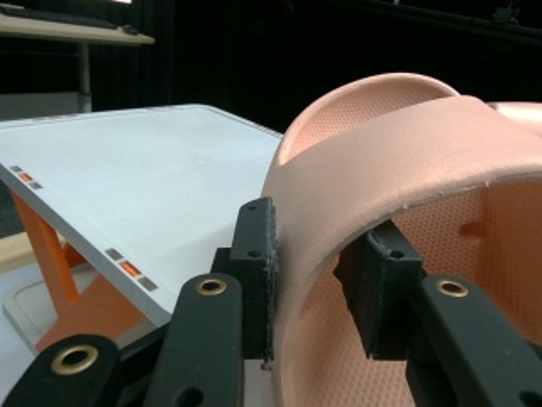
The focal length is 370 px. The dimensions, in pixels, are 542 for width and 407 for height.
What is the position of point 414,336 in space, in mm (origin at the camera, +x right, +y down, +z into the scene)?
(29, 27, 73)

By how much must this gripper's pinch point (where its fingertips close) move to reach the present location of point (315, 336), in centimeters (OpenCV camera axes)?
(0.3, 3.5, 0.5)

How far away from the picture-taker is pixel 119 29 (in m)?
1.683

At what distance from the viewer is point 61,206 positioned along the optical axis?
20.3cm

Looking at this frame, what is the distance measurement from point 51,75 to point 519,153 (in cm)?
229.5

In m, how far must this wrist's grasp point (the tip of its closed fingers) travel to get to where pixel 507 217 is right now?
0.087

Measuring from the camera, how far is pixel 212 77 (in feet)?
5.394

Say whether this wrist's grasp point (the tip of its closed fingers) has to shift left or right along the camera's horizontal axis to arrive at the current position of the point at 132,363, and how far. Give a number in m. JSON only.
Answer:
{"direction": "left", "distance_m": 0.036}

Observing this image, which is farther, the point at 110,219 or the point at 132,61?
the point at 132,61

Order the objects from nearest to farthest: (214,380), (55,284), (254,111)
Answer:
(214,380), (55,284), (254,111)

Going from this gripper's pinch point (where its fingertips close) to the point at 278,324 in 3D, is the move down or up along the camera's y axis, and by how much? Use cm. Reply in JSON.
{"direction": "down", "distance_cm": 2.0}

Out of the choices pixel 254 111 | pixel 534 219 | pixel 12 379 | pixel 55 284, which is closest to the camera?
pixel 534 219

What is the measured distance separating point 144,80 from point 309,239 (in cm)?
261.0

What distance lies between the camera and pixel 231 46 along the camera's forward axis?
1.613 metres

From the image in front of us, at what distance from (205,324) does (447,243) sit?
0.479 ft

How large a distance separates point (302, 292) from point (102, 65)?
2448 mm

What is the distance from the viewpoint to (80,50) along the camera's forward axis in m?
1.808

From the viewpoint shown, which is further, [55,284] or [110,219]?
[55,284]

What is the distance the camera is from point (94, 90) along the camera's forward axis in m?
2.200

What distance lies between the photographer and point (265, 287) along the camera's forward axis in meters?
0.077

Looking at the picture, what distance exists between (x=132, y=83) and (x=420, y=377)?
102.35 inches

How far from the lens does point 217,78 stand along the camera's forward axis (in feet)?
5.436

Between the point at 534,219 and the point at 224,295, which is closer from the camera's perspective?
the point at 224,295

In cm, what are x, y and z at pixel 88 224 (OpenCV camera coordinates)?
(-9.5, 1.1, 19.3)

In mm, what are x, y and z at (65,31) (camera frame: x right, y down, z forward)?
(-799, -668, 1430)

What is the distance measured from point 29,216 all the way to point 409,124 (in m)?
0.227

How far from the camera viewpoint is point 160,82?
2.512 m
